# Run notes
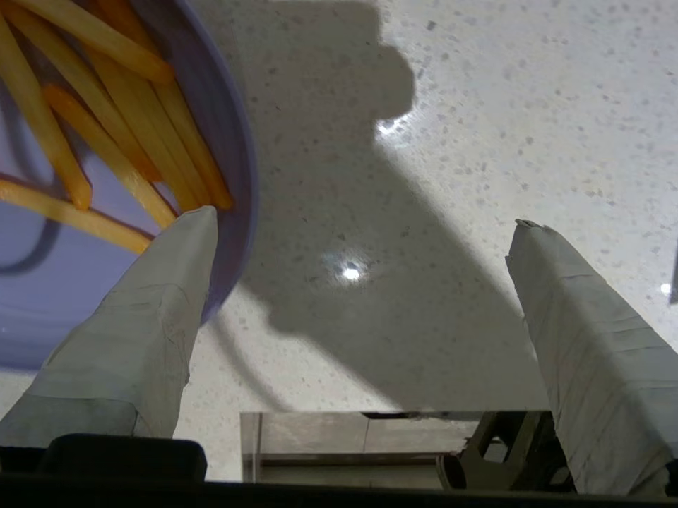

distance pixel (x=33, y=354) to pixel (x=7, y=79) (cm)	12.7
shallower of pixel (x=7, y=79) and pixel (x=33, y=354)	pixel (x=7, y=79)
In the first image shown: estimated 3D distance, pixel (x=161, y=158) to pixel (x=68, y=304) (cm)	9.1
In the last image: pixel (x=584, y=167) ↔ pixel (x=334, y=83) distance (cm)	12.4
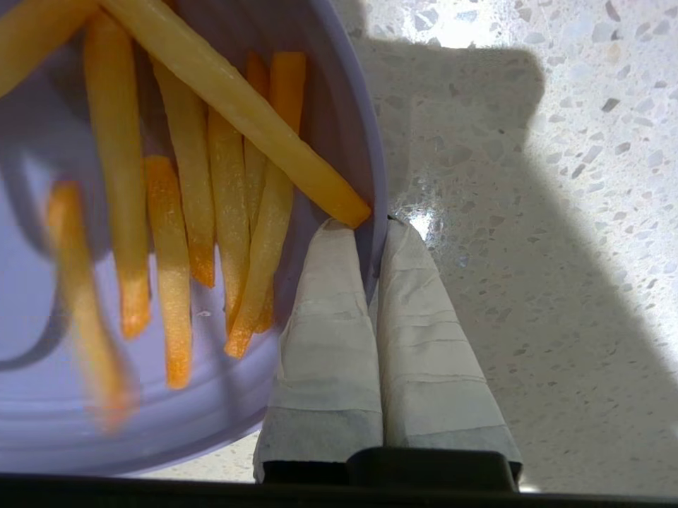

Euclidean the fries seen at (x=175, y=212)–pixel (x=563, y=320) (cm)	13.2
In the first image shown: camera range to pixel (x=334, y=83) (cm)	18.9
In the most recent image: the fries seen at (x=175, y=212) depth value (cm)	12.6
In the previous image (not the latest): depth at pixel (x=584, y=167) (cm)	21.7
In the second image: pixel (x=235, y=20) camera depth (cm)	10.4
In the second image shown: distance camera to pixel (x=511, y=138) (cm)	11.9
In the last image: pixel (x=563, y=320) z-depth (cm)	15.9
